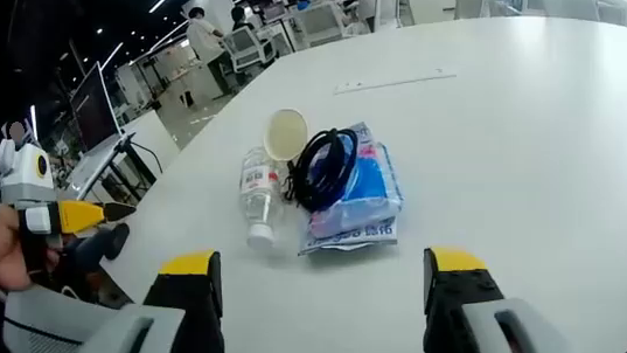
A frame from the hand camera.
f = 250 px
- Getting the paper cup to the thin pale strip means moving it which way on screen, right or left?
= right
- The blue packet is fixed. To meet it, should the paper cup go farther from the camera or closer to the camera? Reply with one of those two words.
= closer
- to bring the thin pale strip to the paper cup, closer to camera or farther from camera?
= closer
- quick one: in the image, would the blue packet go down or up to get to the thin pale strip?
= up
- Considering the gripper fingers open to 100 millimeters, is the paper cup too wide to fit between them?
= No
- Picture-wise, does getting the blue packet to the paper cup require moving it down or up?
= up
